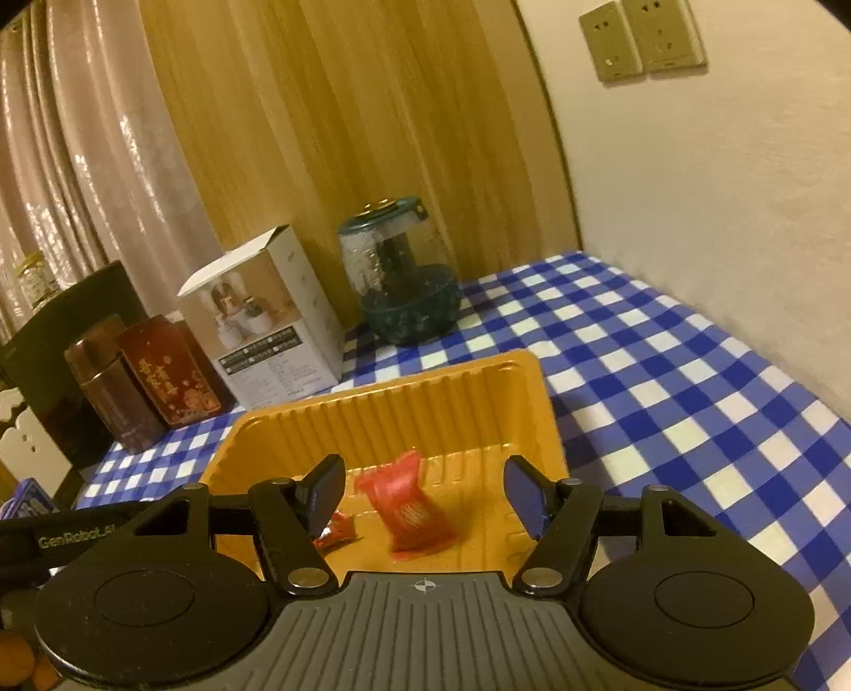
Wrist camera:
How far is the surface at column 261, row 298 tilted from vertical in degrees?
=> 0
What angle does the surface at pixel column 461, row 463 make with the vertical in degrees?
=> 88
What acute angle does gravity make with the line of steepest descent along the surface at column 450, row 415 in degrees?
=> 15
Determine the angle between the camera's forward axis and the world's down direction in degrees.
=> 62
